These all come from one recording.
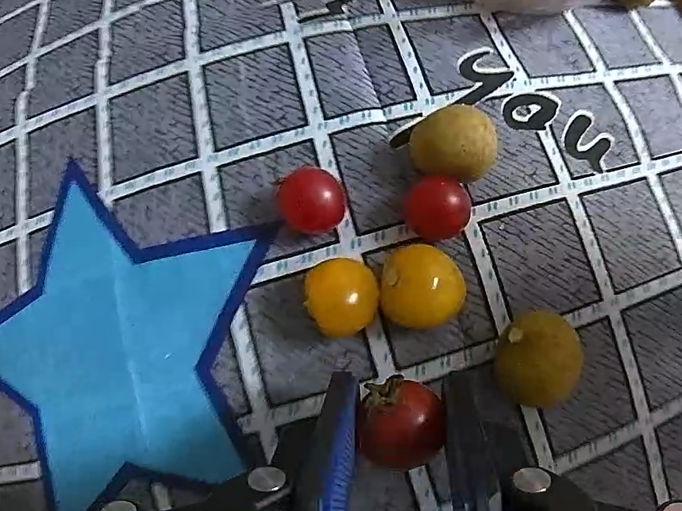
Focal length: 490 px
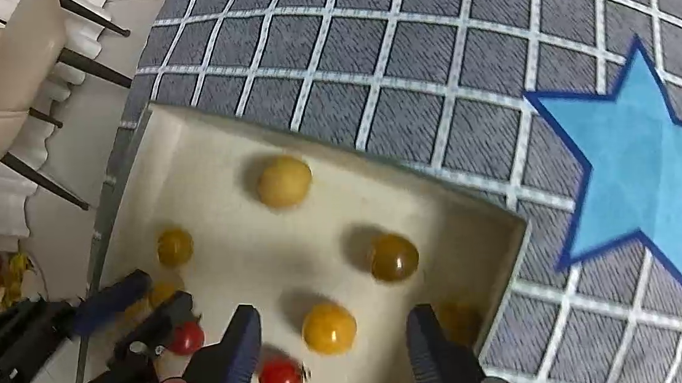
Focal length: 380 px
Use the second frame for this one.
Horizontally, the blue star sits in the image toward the right.
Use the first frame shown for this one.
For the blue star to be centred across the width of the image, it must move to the right.
